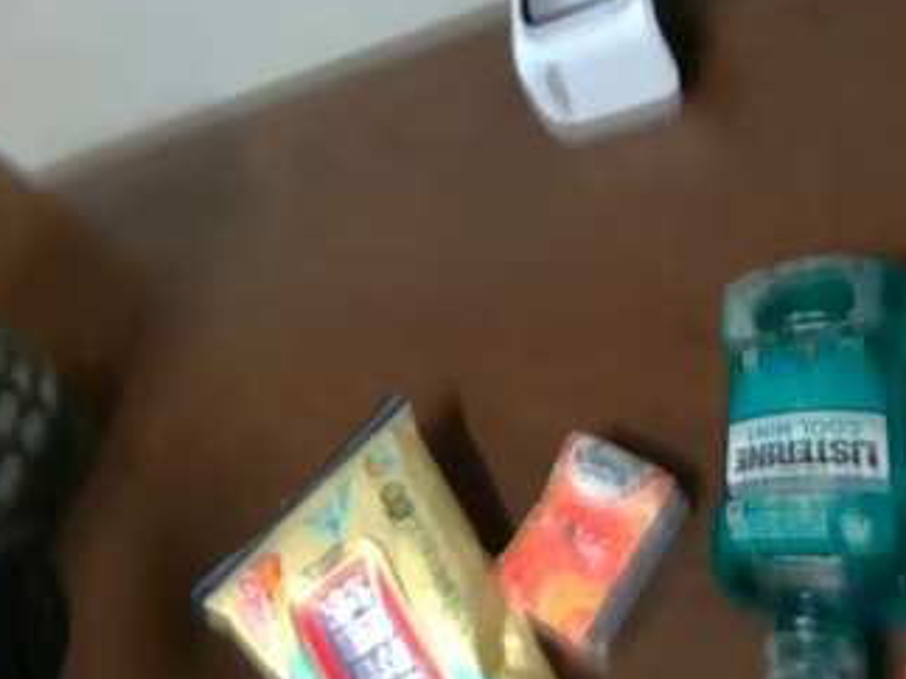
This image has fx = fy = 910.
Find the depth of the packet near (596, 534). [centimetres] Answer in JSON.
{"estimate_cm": 35.3}
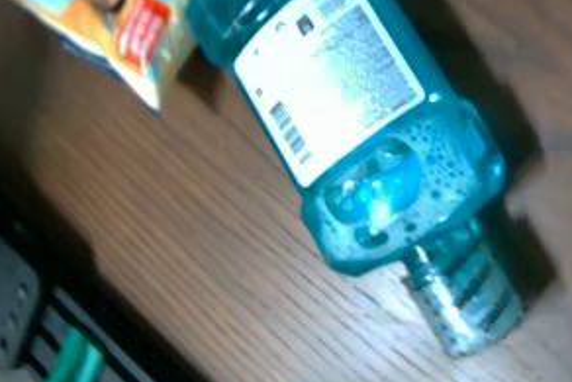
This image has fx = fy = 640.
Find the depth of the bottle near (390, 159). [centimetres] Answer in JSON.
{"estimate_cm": 20.7}
